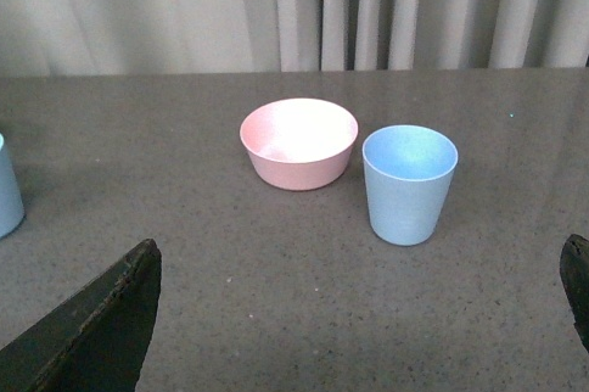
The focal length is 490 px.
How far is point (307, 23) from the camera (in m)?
0.691
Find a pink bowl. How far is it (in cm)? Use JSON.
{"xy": [298, 139], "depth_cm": 55.4}
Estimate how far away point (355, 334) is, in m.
0.351
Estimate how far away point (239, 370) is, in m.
0.329
